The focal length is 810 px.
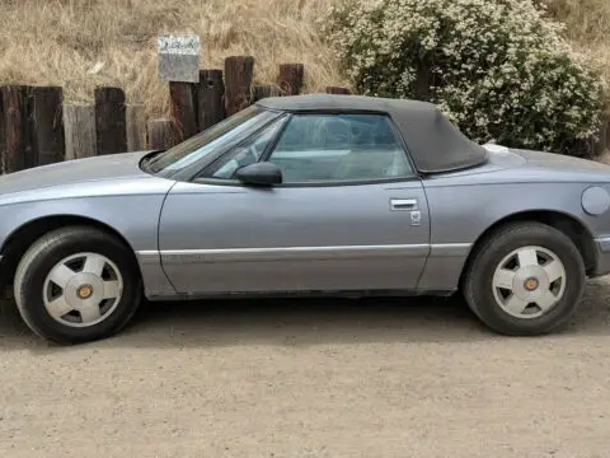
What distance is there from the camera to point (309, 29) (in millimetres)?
10102

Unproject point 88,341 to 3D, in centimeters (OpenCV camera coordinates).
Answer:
(-124, 64, 458)

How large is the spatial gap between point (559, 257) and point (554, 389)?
943 millimetres

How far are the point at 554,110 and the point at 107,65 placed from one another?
5.16m

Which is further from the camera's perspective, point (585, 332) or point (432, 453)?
point (585, 332)

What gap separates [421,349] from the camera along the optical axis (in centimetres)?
461

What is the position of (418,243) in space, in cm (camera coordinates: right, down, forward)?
(65, 8, 466)

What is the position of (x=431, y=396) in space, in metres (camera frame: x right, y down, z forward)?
(0.62, 0.82, 4.01)

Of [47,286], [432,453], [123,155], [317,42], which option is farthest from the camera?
[317,42]

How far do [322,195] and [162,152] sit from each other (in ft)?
4.95

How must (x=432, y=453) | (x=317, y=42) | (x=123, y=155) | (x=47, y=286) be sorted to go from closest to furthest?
(x=432, y=453) < (x=47, y=286) < (x=123, y=155) < (x=317, y=42)

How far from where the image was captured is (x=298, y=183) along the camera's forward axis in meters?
4.66

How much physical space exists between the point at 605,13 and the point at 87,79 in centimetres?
714

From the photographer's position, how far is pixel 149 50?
9929 millimetres

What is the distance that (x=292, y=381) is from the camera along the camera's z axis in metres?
4.14

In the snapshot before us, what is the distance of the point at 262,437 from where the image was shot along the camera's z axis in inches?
141

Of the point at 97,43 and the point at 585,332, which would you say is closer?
the point at 585,332

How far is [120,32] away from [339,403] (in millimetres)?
7806

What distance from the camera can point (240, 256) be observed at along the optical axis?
456 cm

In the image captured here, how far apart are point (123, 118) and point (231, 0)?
357cm

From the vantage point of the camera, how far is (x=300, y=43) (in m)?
9.91

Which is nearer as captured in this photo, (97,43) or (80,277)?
(80,277)

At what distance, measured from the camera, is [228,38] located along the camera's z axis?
10011mm
